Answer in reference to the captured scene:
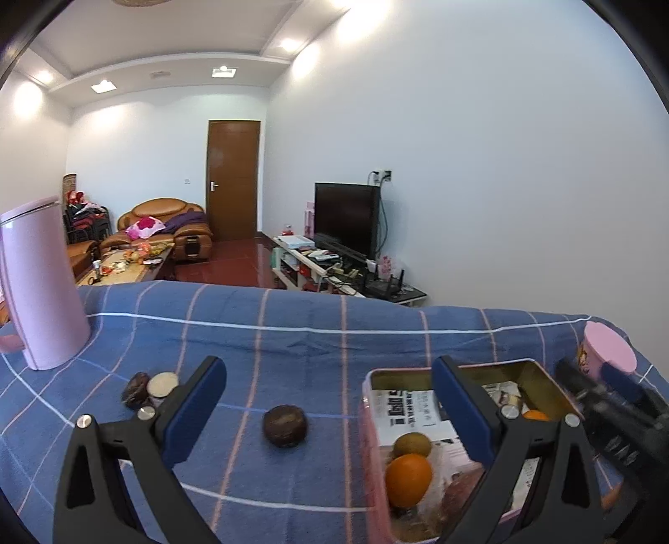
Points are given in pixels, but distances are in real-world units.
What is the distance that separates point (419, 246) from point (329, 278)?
54.5cm

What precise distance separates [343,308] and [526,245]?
0.971 m

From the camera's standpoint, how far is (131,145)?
2666 mm

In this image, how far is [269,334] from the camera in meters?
0.259

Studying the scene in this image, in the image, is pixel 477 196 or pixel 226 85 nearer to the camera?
pixel 477 196

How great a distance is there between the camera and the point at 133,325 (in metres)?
0.263

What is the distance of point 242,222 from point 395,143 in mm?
3260

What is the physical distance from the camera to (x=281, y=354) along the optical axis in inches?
9.81

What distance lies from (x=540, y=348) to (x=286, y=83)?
156.10 inches

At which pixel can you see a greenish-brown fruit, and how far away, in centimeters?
[412, 445], 15.6 centimeters

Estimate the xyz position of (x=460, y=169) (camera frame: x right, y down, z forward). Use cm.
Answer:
(64.8, -56.5, 102.4)

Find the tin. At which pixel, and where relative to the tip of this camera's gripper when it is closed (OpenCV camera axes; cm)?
(517,373), offset (21.4, 6.3, 8.7)

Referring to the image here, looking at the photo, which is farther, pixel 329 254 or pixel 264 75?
pixel 264 75

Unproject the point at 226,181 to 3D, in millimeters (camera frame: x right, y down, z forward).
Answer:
(-1632, -1695, 3699)

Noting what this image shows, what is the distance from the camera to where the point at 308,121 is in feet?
7.541

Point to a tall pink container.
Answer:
(42,285)

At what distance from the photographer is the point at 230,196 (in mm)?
3800

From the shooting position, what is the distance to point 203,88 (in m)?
2.892

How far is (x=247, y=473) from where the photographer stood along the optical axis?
14.6 centimetres

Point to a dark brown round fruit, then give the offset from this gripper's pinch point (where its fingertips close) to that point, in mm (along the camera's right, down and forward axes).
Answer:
[285, 425], offset (-32, 73, 45)

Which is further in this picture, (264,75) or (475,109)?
(264,75)
